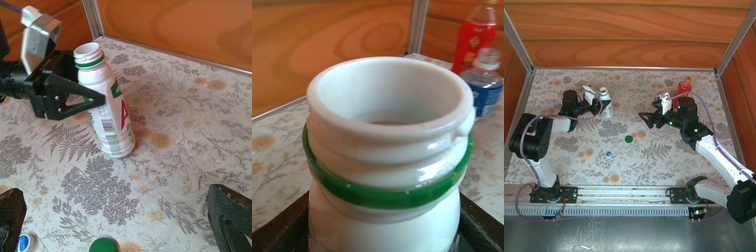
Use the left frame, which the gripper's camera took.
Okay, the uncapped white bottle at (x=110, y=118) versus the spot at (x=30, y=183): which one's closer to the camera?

uncapped white bottle at (x=110, y=118)

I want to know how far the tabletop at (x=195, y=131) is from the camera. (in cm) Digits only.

40.4

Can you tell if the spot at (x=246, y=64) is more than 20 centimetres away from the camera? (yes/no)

yes

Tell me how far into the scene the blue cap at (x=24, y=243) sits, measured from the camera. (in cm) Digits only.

29.8

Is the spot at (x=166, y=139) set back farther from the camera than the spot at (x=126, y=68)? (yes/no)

no

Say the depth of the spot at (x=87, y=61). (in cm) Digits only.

25.8

